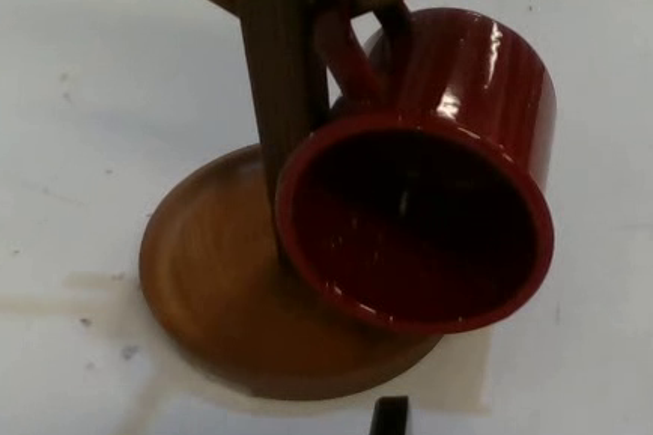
Operator: the red mug, width
[cm]
Robot: I'd say 8 cm.
Operator: Before I go further, how long is the red mug? [cm]
Robot: My estimate is 13 cm.
